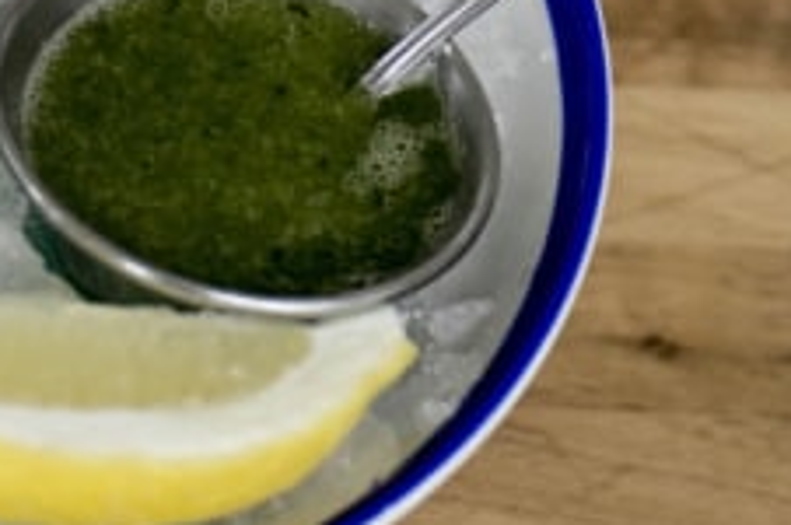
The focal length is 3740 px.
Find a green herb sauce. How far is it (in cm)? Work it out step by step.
Pixel: (243, 138)
Opposite edges: (36, 75), (453, 201)
Apparent size = sqrt((453 - 36)^2 + (201 - 75)^2) = 436 px
Actual size ≈ 5.5 cm
Depth = focal length * actual size / apparent size = 3740 * 5.5 / 436 = 47.2 cm
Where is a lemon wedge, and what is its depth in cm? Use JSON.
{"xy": [50, 393], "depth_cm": 43.3}
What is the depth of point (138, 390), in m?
0.435
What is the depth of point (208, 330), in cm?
44.2
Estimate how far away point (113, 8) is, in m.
0.481
